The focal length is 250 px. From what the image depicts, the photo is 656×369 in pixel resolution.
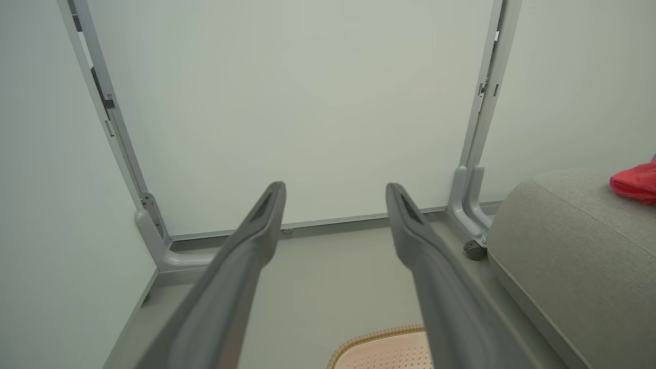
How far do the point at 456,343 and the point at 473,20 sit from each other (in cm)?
81.6

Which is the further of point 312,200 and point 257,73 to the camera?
point 312,200

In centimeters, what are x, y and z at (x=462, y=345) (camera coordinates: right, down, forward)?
(2.9, 3.6, 5.2)

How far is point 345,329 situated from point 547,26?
3.214 ft

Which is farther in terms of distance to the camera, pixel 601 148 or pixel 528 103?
pixel 601 148

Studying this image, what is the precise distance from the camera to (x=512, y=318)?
601 mm

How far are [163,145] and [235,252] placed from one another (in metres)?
0.710

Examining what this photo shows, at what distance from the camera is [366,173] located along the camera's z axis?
788 millimetres

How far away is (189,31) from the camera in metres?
0.548

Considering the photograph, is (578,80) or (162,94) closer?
(162,94)

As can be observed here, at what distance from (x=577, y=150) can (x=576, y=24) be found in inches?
17.68

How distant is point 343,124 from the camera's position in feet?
2.318

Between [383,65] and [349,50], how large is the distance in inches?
3.92

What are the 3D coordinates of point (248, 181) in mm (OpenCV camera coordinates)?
(-233, 13, 733)

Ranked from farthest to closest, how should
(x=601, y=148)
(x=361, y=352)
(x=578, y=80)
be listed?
1. (x=601, y=148)
2. (x=578, y=80)
3. (x=361, y=352)

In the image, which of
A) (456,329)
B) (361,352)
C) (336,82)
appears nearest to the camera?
(456,329)

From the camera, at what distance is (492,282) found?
0.697 metres

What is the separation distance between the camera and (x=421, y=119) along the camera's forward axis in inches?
29.11

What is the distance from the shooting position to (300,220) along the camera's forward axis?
825 mm

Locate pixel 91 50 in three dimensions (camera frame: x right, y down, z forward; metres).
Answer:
(-0.521, -0.277, 0.522)

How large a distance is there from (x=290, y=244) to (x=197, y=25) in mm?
665

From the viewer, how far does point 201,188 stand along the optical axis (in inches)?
28.26

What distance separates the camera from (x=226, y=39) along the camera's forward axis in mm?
568
